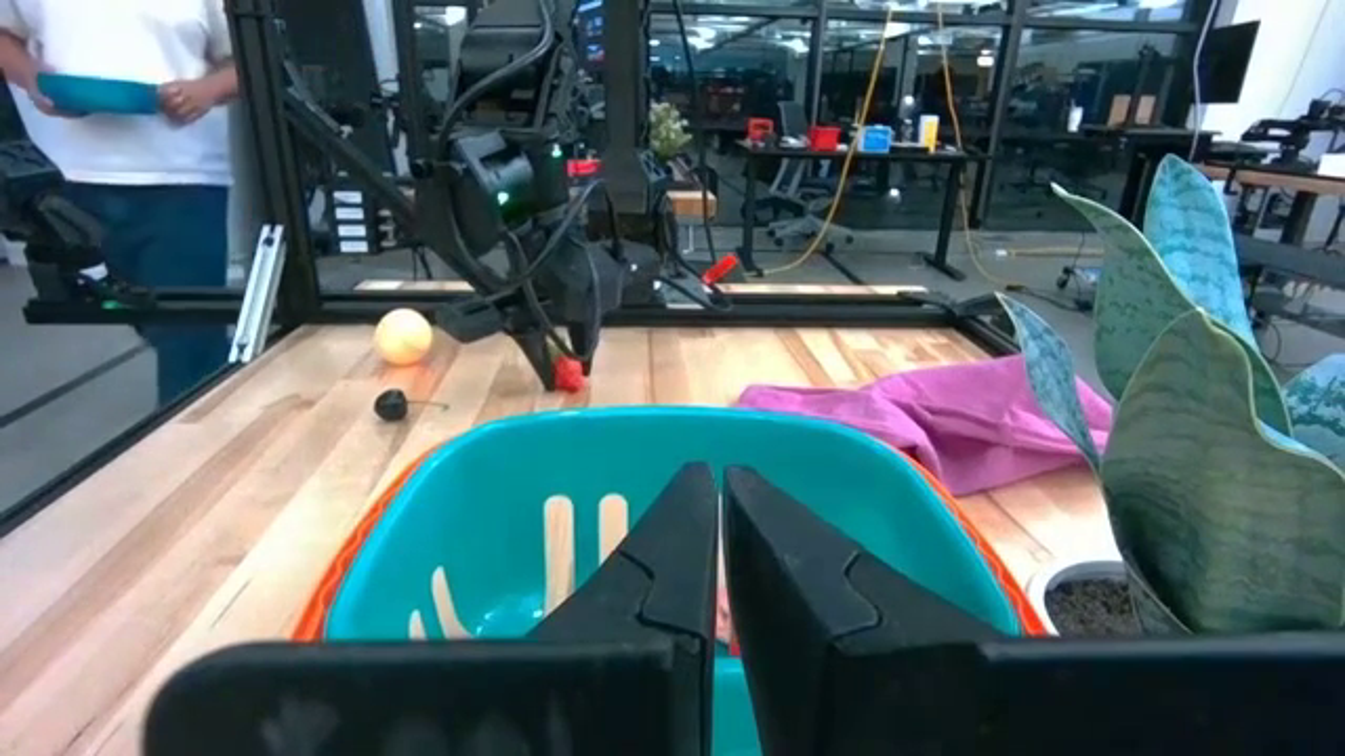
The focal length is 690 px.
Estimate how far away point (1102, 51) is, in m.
3.699
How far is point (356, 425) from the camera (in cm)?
52.5
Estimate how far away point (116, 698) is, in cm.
28.6
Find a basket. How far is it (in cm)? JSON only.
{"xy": [436, 576], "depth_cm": 29.2}
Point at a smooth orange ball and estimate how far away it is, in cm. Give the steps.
Location: (404, 334)
Endpoints: (375, 337), (431, 337)
Apparent size = 431 − 375 = 56 px
Actual size ≈ 5.0 cm
Depth = focal length × actual size ÷ apparent size = 690 × 5.0 ÷ 56 = 61.6 cm
